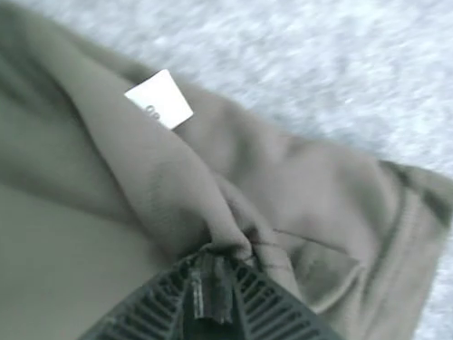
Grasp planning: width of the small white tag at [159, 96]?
1.3 cm
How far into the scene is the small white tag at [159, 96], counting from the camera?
13.9 cm
